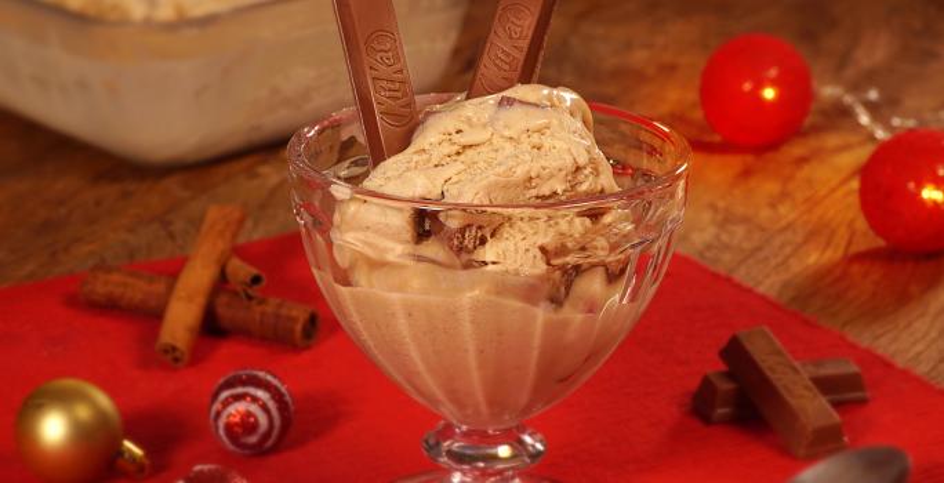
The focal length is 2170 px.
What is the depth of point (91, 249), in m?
0.752
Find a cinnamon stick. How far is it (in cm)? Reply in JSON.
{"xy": [217, 309], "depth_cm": 66.9}
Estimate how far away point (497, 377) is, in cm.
53.7
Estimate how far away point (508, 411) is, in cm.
55.6
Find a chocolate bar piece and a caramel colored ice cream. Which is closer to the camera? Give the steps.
Chocolate bar piece: at (740, 406), depth ≈ 61.4 cm
Caramel colored ice cream: at (485, 261), depth ≈ 51.6 cm
Compare the depths: 51.6 < 61.4
Closer: caramel colored ice cream
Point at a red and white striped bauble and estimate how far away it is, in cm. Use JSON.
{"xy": [250, 411], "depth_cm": 58.9}
